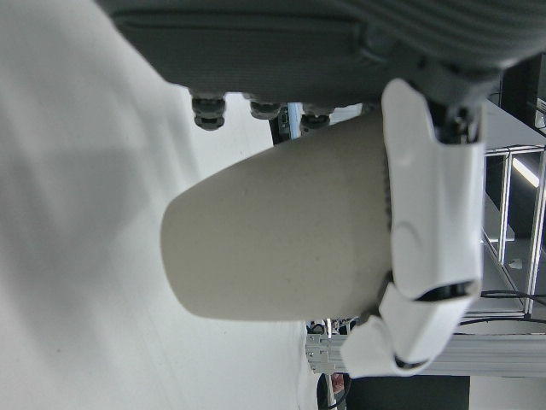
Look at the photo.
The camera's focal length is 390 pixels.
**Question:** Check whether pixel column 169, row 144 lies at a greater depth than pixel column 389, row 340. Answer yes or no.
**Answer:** yes

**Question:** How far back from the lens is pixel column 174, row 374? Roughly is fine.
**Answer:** 10 in

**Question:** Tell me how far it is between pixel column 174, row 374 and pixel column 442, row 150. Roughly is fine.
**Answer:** 9 in

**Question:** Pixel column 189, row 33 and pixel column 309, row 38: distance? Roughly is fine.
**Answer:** 1 in

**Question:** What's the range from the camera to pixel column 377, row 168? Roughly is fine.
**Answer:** 4 in

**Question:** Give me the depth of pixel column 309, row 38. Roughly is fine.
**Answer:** 3 in

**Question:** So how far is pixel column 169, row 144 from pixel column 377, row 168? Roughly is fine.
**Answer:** 8 in

